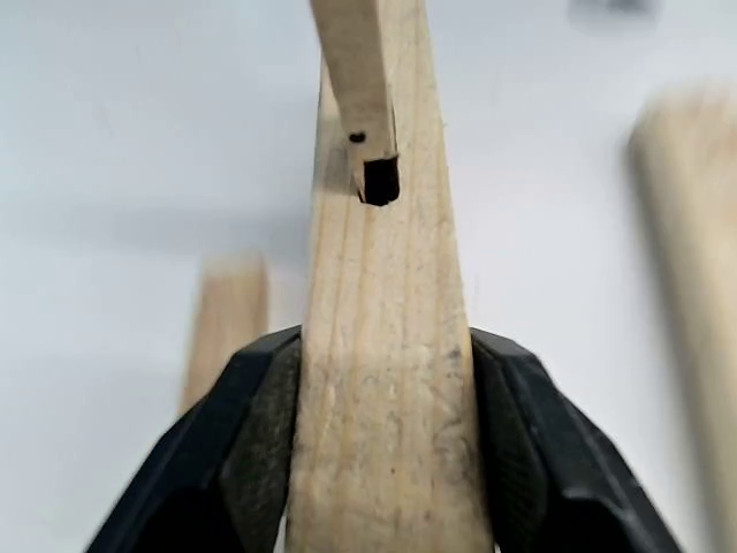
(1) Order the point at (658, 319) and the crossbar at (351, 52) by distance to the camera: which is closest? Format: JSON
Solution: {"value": "crossbar at (351, 52)"}
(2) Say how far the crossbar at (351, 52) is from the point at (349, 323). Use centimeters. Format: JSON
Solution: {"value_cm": 5.4}
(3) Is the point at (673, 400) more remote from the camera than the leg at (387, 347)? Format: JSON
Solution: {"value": true}
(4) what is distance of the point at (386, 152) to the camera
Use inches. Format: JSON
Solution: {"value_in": 3.4}
